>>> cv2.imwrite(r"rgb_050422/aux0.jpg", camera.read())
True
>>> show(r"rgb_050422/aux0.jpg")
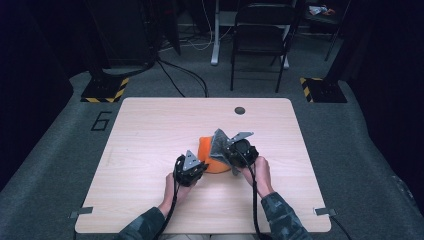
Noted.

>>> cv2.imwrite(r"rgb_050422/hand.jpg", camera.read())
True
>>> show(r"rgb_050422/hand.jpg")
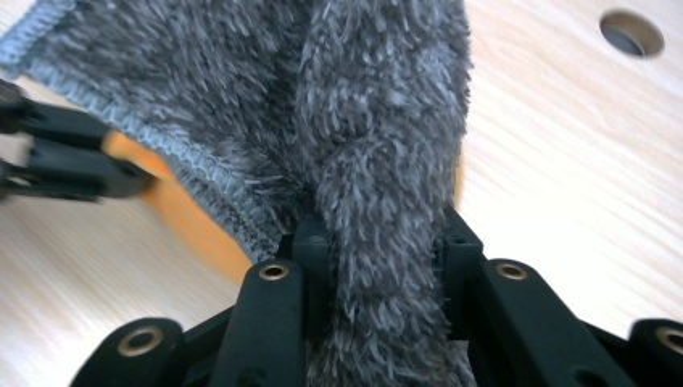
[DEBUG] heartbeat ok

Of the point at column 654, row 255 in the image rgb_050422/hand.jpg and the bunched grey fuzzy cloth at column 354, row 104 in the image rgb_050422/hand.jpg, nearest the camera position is the bunched grey fuzzy cloth at column 354, row 104 in the image rgb_050422/hand.jpg.
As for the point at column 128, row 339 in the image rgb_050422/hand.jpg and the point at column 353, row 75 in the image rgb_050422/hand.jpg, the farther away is the point at column 353, row 75 in the image rgb_050422/hand.jpg.
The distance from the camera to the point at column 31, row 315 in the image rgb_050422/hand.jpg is sixteen centimetres.
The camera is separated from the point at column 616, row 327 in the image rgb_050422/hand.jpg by eighteen centimetres.
